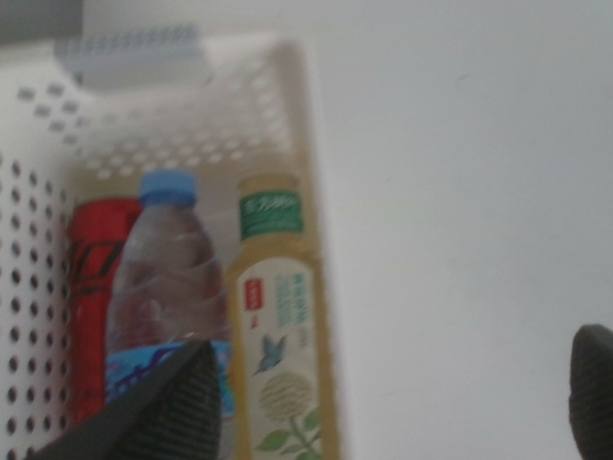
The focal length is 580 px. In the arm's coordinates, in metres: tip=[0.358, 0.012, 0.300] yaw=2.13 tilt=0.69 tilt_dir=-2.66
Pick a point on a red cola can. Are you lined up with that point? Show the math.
Red cola can: at (96, 307)
Going straight down, the gripper lands at: (367, 409)
Error right in the picture ≈ -0.161 m
Error up in the picture ≈ 0.062 m
Picture right, in the arm's axes = (cos(yaw), sin(yaw)) = (cos(2.13), sin(2.13)) = (-0.531, 0.848)
Picture up, in the arm's axes = (-sin(yaw), cos(yaw)) = (-0.848, -0.531)
Move = error right × picture right + error up × picture up = -0.161 × (-0.531, 0.848) + 0.062 × (-0.848, -0.531) = (0.033, -0.169) m
New position = tip + move = (0.358, 0.012) + (0.033, -0.169) = (0.391, -0.157) m
Length of the move = √(0.033² + (-0.169)²) = 0.172 m
Lined up (within 0.02 m)? 0.172 ≥ 0.02, so no
